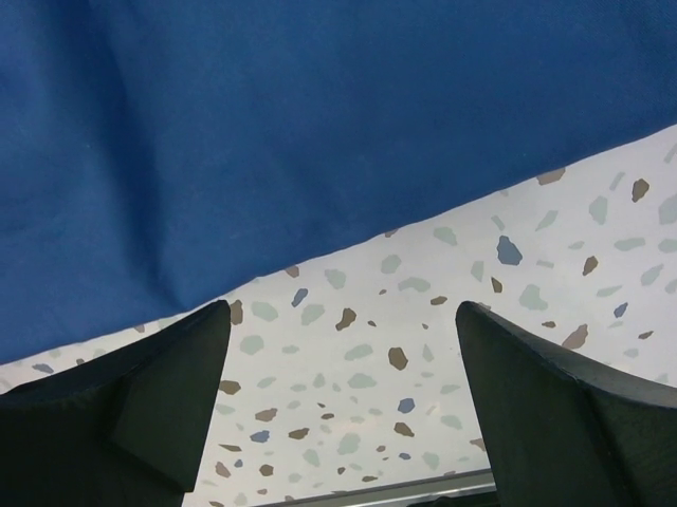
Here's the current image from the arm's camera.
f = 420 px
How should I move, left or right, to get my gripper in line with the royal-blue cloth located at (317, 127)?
Left

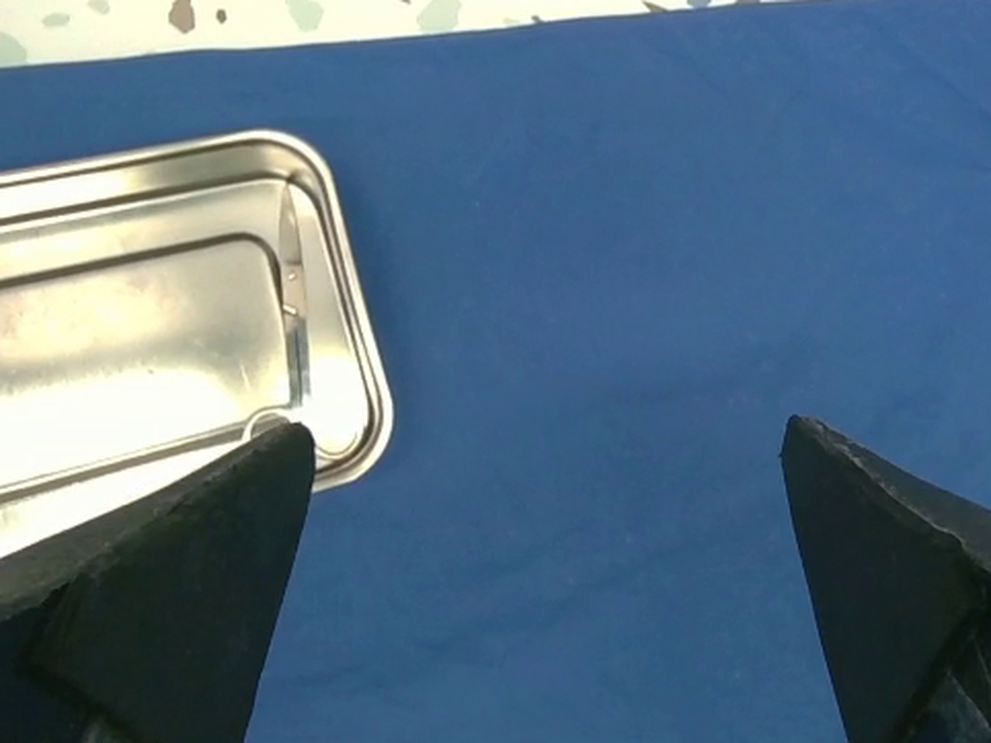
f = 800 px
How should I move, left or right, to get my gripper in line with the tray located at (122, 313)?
Left

